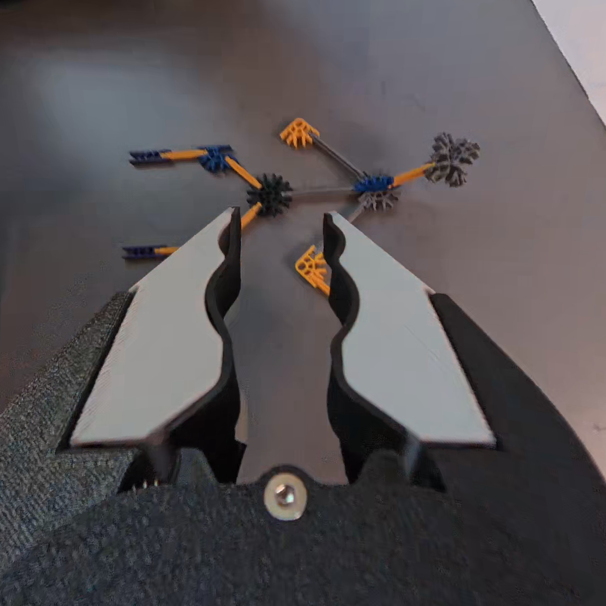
The distance between the camera and the rod-and-connector toy near (374, 186) comes out to 6.9 inches.
The spot at pixel (54, 180) appears at a camera distance of 7.7 inches.
Along the camera's viewing axis, the spot at pixel (581, 378) is 6.8 inches out.
From where the picture was taken, the spot at pixel (265, 35) is about 7.7 inches away.
Along the camera's viewing axis, the spot at pixel (157, 120) is 7.7 inches out.
